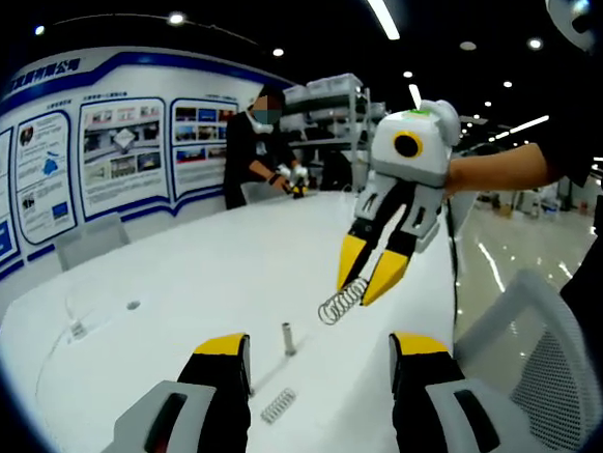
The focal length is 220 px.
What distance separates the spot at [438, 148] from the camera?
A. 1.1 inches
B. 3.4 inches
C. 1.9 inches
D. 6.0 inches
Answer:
D. 6.0 inches
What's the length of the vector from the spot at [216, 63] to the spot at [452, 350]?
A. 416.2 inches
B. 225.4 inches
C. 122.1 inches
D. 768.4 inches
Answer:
C. 122.1 inches
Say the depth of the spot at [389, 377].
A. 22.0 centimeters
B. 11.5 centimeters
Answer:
A. 22.0 centimeters
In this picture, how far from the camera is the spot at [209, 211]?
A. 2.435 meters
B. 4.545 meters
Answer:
A. 2.435 meters
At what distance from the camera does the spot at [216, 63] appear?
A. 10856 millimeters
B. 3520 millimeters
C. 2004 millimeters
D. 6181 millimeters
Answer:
C. 2004 millimeters
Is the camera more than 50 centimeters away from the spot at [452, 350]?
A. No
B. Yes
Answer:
A. No
